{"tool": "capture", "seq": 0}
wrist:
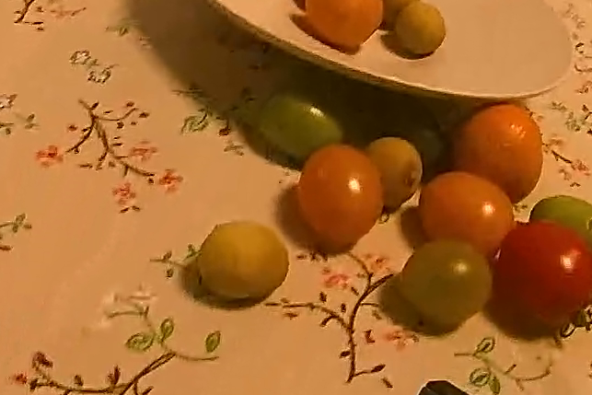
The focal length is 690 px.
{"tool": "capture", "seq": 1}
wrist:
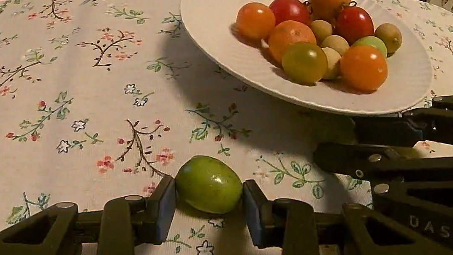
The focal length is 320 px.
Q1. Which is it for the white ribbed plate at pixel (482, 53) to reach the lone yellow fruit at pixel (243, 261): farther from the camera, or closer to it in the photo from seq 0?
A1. closer

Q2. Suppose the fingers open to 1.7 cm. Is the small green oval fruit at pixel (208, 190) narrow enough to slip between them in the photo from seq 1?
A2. nope

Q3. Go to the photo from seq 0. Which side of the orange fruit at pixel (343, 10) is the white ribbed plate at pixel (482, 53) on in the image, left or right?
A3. right

